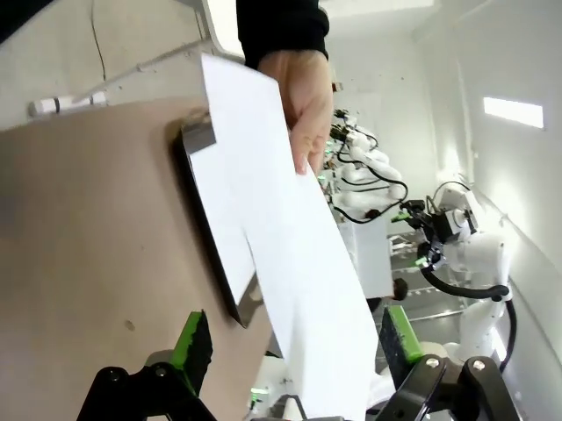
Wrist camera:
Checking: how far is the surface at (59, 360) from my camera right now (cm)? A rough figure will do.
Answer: around 21 cm
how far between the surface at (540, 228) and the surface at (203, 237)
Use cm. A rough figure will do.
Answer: around 292 cm
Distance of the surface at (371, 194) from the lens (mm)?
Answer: around 2320 mm
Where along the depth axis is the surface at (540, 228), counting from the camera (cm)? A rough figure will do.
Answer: around 212 cm
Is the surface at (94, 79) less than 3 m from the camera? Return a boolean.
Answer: true
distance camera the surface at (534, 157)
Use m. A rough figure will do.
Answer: around 2.08 m
